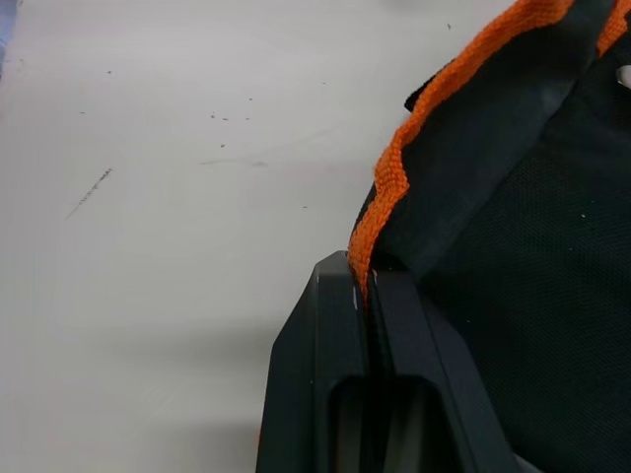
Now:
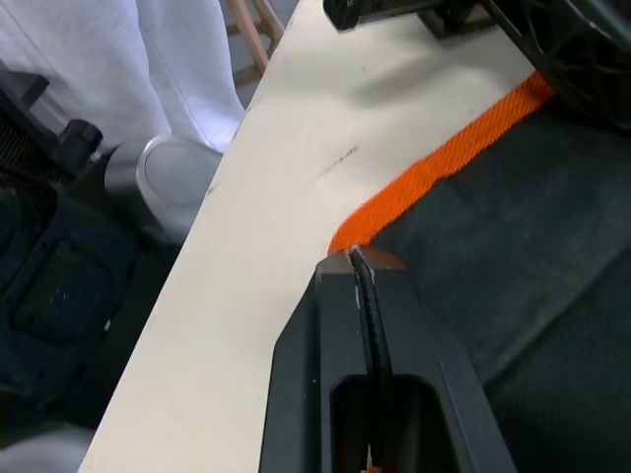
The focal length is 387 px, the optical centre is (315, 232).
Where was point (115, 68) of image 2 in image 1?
out of view
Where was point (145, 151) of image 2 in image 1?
out of view
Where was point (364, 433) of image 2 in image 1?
on the gripper
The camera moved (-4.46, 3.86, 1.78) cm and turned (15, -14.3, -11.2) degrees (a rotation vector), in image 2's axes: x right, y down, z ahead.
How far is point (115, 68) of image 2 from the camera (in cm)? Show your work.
Match in image 1: out of view, so can't triangulate
Depth by eye ≈ 49.5 cm
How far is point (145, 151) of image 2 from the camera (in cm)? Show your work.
Match in image 1: out of view, so can't triangulate
Depth by eye ≈ 29.8 cm
